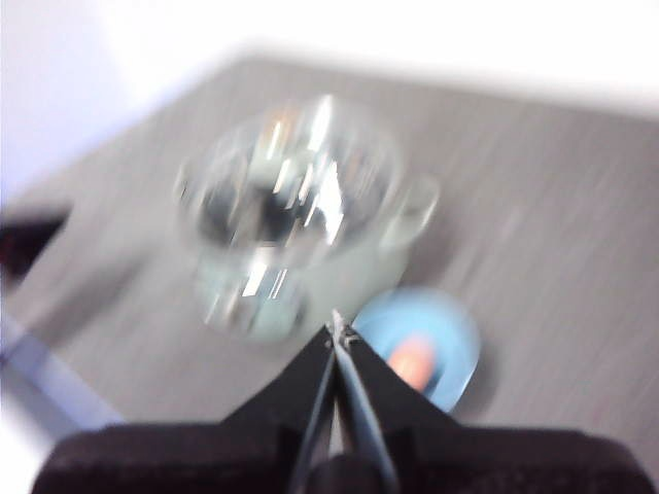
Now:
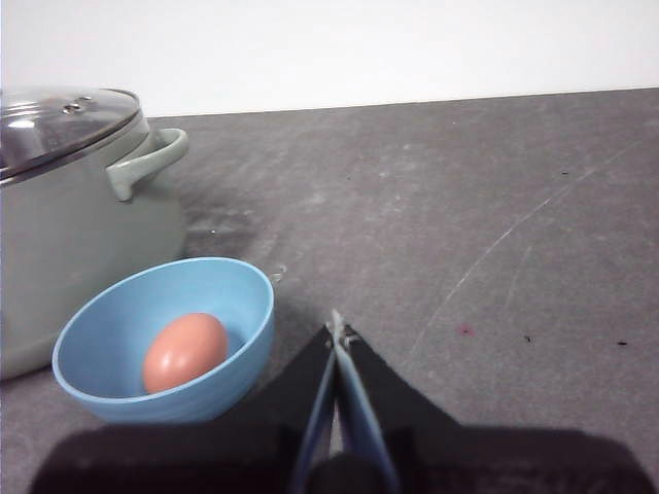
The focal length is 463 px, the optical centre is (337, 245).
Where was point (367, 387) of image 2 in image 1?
on the gripper
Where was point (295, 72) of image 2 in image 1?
[516, 55]
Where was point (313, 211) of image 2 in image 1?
[506, 236]
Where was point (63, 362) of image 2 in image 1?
hidden
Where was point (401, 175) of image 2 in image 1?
[594, 215]
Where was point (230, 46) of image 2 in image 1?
[459, 21]
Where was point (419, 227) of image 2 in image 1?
[596, 285]
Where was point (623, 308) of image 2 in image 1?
out of view
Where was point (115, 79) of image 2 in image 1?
[347, 30]
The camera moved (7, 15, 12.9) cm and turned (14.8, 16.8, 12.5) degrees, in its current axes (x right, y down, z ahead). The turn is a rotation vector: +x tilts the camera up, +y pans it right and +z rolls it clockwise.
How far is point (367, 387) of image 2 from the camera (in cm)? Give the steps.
Same point in image 1: it moves with the camera, so can't triangulate
Depth by eye ≈ 9.2 cm
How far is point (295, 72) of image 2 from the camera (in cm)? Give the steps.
Same point in image 1: (516, 55)
Lens distortion: small
Without the rotation = (516, 55) rotated by (-14.8, -16.8, -12.5) degrees = (338, 174)
Shift in y = 174 − 72 = 102 px
Pixels from centre = 174 − 245 = -71 px
Depth = (focal length × move down − pixels from centre × move ahead) / shift = (463 × 15 − (-71) × 12.9) / 102 = (6945 − (-915.9)) / 102 = 7860.9 / 102 = 77.1 cm
